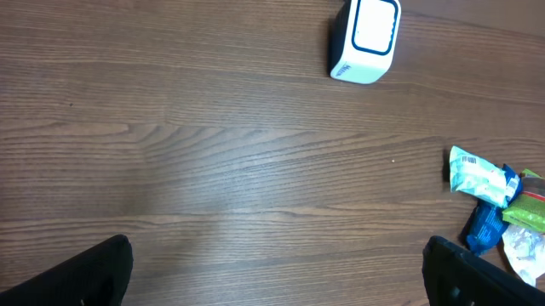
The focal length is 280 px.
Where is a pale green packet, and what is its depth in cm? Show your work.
Pixel: (478, 178)
Edges: (473, 195), (485, 160)
Apparent size = √((485 - 473)² + (195 - 160)²) = 37 px
Physical size ≈ 6.7 cm
Distance from the camera = focal length · physical size / apparent size = 280 · 6.7 / 37 = 50.7 cm
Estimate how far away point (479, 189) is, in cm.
49.5
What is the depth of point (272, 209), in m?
0.414
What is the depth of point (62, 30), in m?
0.371
